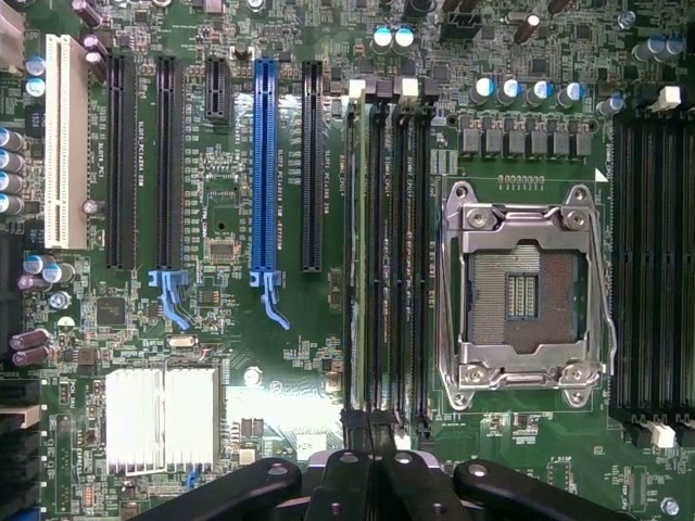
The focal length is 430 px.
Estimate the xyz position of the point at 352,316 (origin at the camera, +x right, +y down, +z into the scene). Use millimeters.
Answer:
(3, 23, 192)

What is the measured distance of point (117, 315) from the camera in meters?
0.186

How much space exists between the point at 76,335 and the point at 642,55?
0.945 ft

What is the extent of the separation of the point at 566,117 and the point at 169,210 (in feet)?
0.610

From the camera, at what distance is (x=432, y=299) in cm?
19.4

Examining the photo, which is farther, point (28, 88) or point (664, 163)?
point (664, 163)

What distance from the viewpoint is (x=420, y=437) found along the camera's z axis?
0.188 m

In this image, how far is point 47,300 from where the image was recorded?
0.185 metres

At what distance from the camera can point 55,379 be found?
186 mm

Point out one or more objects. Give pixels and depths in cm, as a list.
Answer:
- CPU socket (529, 284): 19.5 cm
- ram (355, 250): 19.1 cm

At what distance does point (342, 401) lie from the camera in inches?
7.59

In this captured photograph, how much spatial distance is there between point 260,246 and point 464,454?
0.435ft

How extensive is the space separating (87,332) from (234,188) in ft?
0.297

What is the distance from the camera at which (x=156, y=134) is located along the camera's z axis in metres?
0.184

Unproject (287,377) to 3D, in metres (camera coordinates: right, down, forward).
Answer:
(-0.027, 0.050, 0.191)

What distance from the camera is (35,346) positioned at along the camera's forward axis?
0.181 m
